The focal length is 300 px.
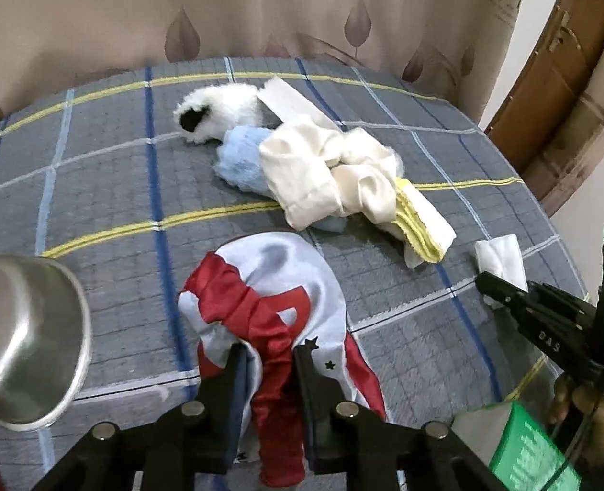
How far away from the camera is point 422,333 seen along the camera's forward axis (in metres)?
0.191

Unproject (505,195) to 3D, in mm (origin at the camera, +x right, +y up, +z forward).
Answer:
(291, 77, 342)

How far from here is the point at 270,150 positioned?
17.1 cm

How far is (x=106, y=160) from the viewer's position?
21.7cm

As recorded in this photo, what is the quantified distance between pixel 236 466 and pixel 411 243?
184mm

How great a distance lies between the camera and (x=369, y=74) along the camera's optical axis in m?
0.435

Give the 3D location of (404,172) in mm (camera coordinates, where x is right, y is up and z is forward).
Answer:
(111, 79, 297)

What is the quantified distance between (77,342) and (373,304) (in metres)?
0.195

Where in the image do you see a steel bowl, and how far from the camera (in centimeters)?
(19,340), 9.2 centimeters

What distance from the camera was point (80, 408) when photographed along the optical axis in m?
0.112

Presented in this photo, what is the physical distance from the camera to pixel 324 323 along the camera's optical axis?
123mm

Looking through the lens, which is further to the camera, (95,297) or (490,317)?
(490,317)

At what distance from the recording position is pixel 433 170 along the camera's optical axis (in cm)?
31.9

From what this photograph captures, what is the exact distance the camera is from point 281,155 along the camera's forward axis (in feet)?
0.554

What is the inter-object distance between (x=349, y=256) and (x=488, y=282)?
0.133m

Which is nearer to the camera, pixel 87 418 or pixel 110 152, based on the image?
pixel 87 418

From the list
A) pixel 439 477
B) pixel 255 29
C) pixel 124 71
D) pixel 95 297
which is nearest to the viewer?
pixel 439 477

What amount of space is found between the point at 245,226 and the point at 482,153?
401mm
